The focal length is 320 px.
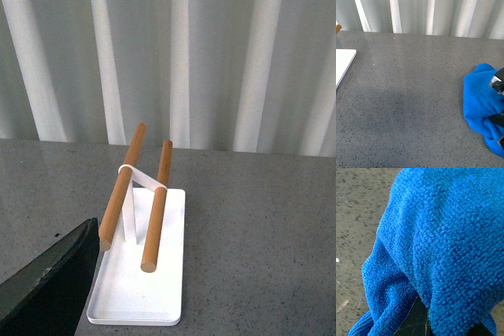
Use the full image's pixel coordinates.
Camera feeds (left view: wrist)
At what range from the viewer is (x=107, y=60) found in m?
0.60

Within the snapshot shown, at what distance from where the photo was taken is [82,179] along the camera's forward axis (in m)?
0.61

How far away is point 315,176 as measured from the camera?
24.10 inches

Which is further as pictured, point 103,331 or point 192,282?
point 192,282

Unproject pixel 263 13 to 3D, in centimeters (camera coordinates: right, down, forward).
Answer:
(16.7, -27.3, 53.4)

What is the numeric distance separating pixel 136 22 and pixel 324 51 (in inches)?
14.45

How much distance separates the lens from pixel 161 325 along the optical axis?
1.163 ft

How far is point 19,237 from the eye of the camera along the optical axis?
48.0 cm

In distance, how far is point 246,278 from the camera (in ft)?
1.33

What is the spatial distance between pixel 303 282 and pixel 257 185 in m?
0.22

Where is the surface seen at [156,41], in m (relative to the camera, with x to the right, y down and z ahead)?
(-0.021, -0.248, 0.616)

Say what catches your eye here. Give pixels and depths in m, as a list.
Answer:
- desktop (275,240): 0.465 m

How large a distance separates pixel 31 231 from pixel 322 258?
432mm

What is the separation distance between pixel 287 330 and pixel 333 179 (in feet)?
1.19

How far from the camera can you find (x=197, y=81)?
2.030ft

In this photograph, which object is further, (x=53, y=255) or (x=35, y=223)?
(x=35, y=223)

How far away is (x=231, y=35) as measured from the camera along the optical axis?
588mm

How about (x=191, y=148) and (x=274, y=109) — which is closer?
(x=274, y=109)
